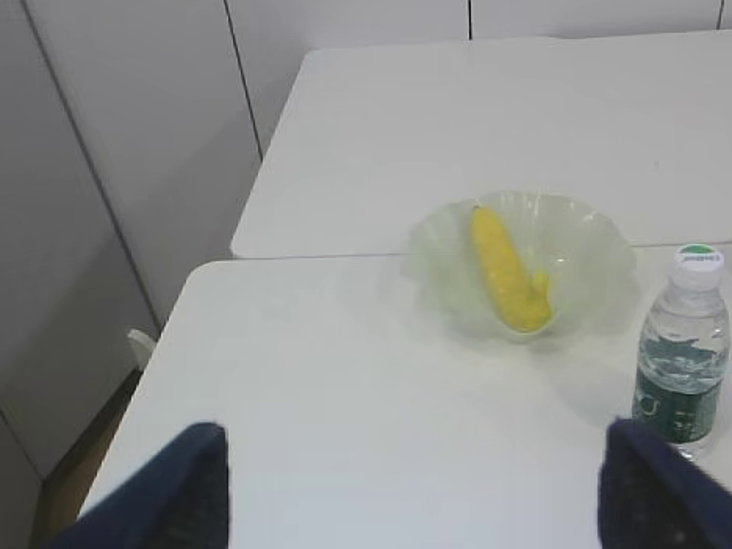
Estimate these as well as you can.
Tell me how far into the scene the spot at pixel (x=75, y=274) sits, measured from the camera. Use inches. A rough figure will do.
Maybe 59 inches.
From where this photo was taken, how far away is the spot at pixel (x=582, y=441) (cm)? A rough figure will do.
Estimated at 61 centimetres.
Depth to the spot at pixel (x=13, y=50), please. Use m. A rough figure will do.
I'd estimate 1.31 metres.
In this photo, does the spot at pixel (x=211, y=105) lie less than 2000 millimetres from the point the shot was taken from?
yes
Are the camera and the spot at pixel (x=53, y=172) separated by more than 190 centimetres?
no
